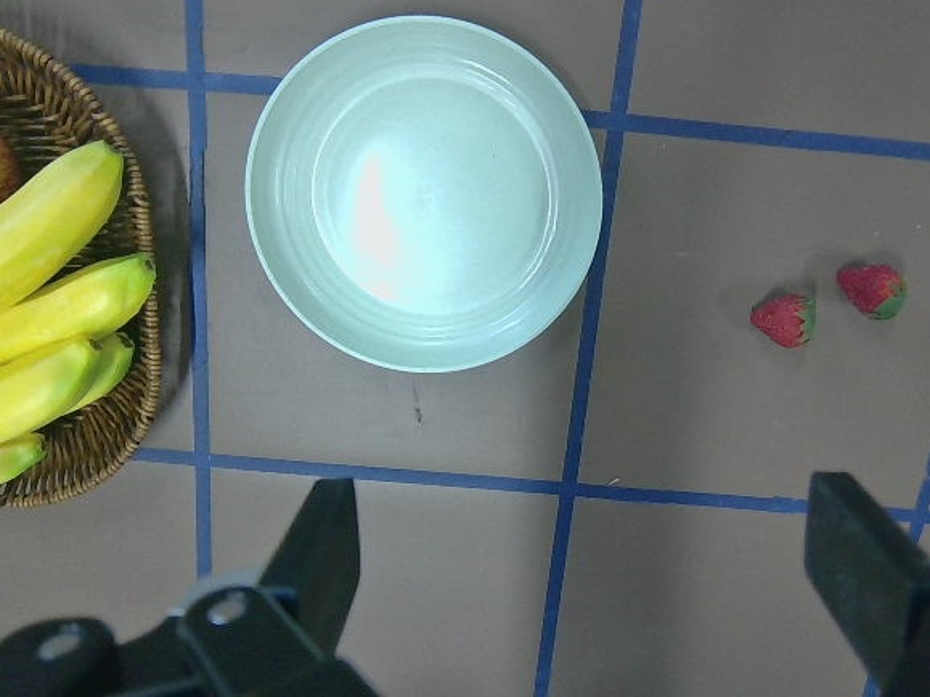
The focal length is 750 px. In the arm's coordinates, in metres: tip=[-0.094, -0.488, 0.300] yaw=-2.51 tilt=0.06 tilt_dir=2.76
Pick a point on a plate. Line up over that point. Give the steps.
Plate: pixel (426, 191)
Spot straight below the gripper: (541, 248)
Error right in the image ≈ -0.066 m
Error up in the image ≈ 0.033 m
Image right, in the arm's axes = (cos(yaw), sin(yaw)) = (cos(-2.51), sin(-2.51)) = (-0.807, -0.590)
Image up, in the arm's axes = (-sin(yaw), cos(yaw)) = (0.590, -0.807)
Move = error right * image right + error up * image up = -0.066 * (-0.807, -0.590) + 0.033 * (0.590, -0.807) = (0.073, 0.012) m
New position = tip + move = (-0.094, -0.488) + (0.073, 0.012) = (-0.021, -0.476) m
Distance to move = sqrt(0.073^2 + 0.012^2) = 0.074 m
Lined up before the move (within 0.02 m)? 0.074 >= 0.02, so no
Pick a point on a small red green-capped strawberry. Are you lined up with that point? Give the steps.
Small red green-capped strawberry: pixel (783, 318)
Spot straight below the gripper: (541, 248)
Error right in the image ≈ 0.141 m
Error up in the image ≈ -0.043 m
Image right, in the arm's axes = (cos(yaw), sin(yaw)) = (cos(-2.51), sin(-2.51)) = (-0.807, -0.590)
Image up, in the arm's axes = (-sin(yaw), cos(yaw)) = (0.590, -0.807)
Move = error right * image right + error up * image up = 0.141 * (-0.807, -0.590) + (-0.043) * (0.590, -0.807) = (-0.139, -0.048) m
New position = tip + move = (-0.094, -0.488) + (-0.139, -0.048) = (-0.233, -0.536) m
Distance to move = sqrt((-0.139)^2 + (-0.048)^2) = 0.147 m
Lined up (within 0.02 m)? 0.147 >= 0.02, so no
